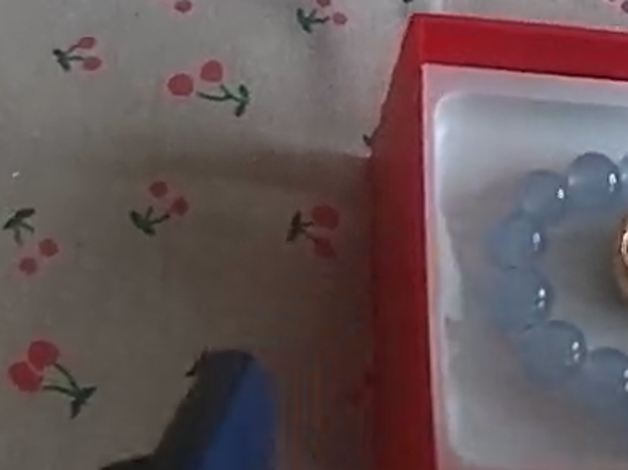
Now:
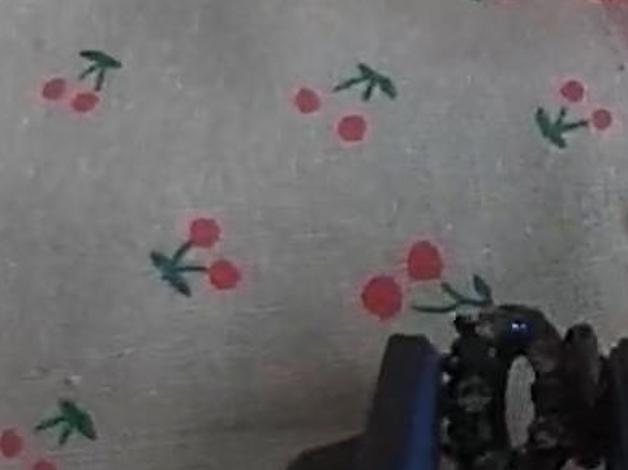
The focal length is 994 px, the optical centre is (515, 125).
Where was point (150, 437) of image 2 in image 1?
out of view
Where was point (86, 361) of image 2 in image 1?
out of view
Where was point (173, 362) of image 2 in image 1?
out of view
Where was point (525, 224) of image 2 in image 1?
out of view
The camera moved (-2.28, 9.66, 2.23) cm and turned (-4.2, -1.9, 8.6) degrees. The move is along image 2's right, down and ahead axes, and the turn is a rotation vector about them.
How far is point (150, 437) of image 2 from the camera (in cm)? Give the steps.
Same point in image 1: out of view, so can't triangulate
Estimated depth ~ 12.0 cm
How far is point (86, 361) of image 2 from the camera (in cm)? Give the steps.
Same point in image 1: out of view, so can't triangulate
Estimated depth ~ 12.2 cm
